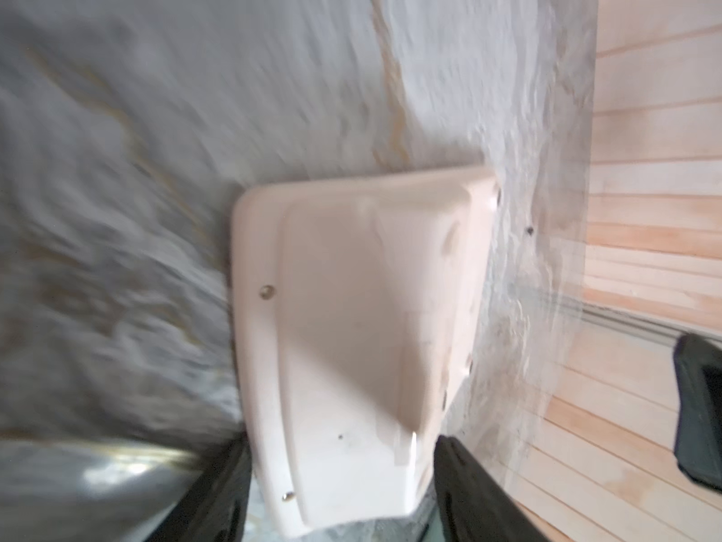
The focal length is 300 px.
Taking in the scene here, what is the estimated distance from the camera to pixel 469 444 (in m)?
0.286

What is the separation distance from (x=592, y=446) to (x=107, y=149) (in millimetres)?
903

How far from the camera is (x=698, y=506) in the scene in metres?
0.584

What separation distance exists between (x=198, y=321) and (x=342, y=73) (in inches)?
2.92

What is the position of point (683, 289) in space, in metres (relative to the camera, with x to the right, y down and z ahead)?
(0.558, 0.031, 0.563)

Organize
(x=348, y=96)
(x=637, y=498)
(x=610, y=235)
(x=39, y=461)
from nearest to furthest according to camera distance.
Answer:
(x=39, y=461) → (x=348, y=96) → (x=610, y=235) → (x=637, y=498)

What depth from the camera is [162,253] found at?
0.063 meters

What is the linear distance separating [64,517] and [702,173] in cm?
57.1

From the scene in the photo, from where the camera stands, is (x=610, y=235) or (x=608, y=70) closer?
(x=608, y=70)

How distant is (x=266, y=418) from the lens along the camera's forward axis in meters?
0.087

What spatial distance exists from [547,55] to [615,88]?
0.660 ft

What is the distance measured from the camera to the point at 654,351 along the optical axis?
2.253ft

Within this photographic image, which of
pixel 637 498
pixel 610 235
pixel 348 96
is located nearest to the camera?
pixel 348 96

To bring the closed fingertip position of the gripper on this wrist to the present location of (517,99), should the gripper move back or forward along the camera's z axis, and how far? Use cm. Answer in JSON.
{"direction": "forward", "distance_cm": 8.3}

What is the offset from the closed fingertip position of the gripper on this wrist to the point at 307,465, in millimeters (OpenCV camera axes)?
(-12, 7, 2)

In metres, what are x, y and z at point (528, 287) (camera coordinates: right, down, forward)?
(0.159, 0.016, 0.301)

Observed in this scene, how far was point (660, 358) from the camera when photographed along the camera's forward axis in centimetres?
67.9

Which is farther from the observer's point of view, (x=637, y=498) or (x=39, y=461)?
(x=637, y=498)

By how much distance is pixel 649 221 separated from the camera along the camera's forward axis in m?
0.465

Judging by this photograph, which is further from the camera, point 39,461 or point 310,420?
point 310,420

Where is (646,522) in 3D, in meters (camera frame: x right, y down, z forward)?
(0.542, 0.450, 0.603)

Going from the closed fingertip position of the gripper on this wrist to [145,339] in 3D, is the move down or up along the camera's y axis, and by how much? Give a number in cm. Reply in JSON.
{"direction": "up", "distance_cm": 3.8}

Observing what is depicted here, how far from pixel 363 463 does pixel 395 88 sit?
0.120 meters

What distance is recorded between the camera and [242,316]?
0.078 meters

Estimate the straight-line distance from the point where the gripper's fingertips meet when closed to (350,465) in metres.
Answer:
0.013

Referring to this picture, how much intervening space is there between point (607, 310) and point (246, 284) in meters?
0.888

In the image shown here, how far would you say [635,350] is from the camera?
70.1 centimetres
